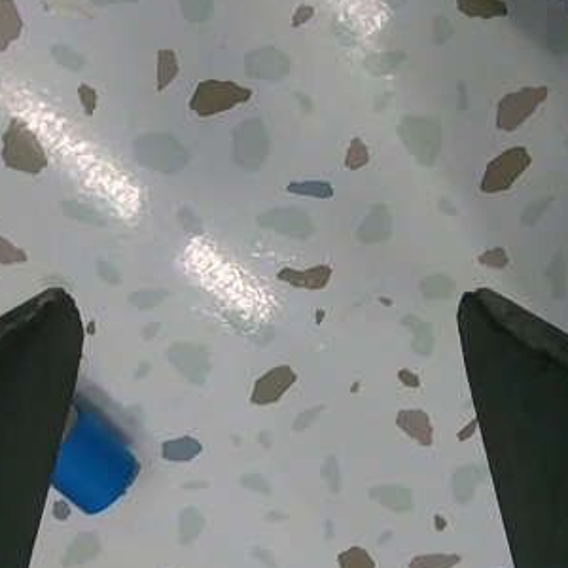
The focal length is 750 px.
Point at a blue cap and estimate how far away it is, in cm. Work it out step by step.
Position in the image: (93, 462)
Edge pixels: (58, 489), (117, 430)
Apparent span = √((117 - 58)² + (489 - 430)²) = 83 px
True span ≈ 2.9 cm
Depth = focal length · true span / apparent span = 750 · 2.9 / 83 = 26.2 cm
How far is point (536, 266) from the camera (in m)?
0.282
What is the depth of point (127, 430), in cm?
29.3
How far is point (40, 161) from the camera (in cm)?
25.7
